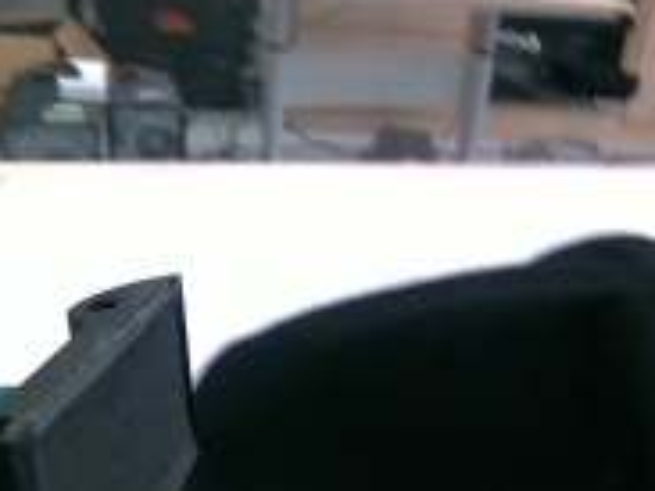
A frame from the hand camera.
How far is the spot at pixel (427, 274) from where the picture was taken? approx. 365 millimetres
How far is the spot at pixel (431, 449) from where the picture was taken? approx. 134 millimetres
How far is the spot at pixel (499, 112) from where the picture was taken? approx. 2869 millimetres
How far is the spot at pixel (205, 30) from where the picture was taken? approx. 2755 millimetres
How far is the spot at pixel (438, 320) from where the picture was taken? approx. 134 millimetres
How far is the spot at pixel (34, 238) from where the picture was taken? approx. 365 millimetres
